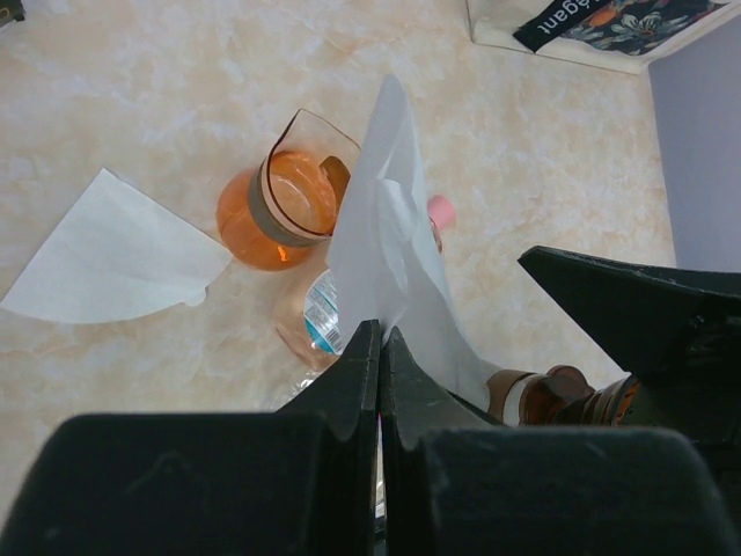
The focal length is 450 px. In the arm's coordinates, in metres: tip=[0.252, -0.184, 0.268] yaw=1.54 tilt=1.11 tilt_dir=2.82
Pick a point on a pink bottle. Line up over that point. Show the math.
Pink bottle: at (305, 313)
Where the gripper would land: (228, 345)
Error right in the image: about 0.046 m
Error up in the image: about 0.024 m
Image right, in the arm's axes = (cos(yaw), sin(yaw)) = (cos(1.54), sin(1.54)) = (0.031, 1.000)
Image up, in the arm's axes = (-sin(yaw), cos(yaw)) = (-1.000, 0.031)
Move = error right * image right + error up * image up = 0.046 * (0.031, 1.000) + 0.024 * (-1.000, 0.031) = (-0.023, 0.047) m
Goal = tip + move = (0.252, -0.184) + (-0.023, 0.047) = (0.229, -0.137) m
Length of the move = sqrt((-0.023)^2 + 0.047^2) = 0.052 m
Already lined up (within 0.02 m)? 0.052 >= 0.02, so no
